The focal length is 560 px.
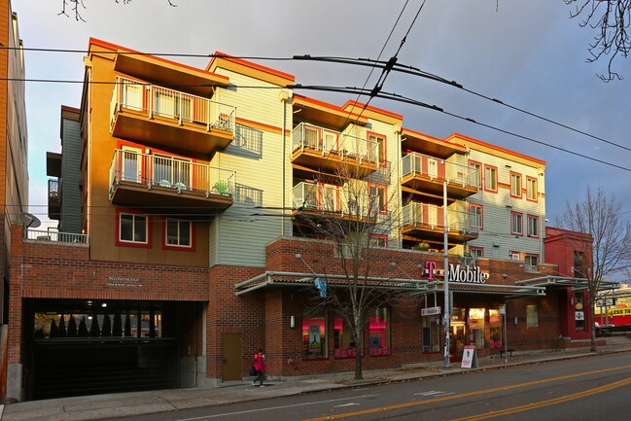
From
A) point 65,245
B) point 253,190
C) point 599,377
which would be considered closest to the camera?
point 599,377

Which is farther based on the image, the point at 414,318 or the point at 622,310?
the point at 622,310

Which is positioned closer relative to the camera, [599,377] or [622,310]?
[599,377]

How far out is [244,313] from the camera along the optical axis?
24078 mm

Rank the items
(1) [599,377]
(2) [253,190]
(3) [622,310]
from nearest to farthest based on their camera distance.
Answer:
(1) [599,377]
(2) [253,190]
(3) [622,310]

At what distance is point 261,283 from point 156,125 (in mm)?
7663

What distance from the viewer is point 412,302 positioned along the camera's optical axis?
27.3m

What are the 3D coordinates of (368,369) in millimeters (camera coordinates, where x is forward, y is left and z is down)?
(25031, -2355, 7152)

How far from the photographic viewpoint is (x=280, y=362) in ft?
75.2

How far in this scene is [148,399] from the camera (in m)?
18.4

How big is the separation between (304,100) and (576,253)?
71.6 feet

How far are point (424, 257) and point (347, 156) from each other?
6360mm

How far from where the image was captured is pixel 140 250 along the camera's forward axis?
2306 cm

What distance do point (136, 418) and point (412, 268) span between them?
16.1 meters

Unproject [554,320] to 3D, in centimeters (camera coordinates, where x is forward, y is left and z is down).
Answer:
(3438, -1473, 677)

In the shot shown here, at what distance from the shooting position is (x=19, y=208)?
28.2 meters

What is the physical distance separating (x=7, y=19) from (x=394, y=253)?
18.7 m

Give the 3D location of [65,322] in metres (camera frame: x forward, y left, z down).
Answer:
(26.56, 11.89, 5.32)

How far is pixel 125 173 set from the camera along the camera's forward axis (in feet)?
71.0

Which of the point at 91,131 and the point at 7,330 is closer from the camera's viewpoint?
the point at 7,330

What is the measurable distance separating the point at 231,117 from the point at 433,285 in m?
12.3

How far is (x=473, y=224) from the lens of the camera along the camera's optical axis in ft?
111

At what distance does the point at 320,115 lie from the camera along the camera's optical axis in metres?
28.9
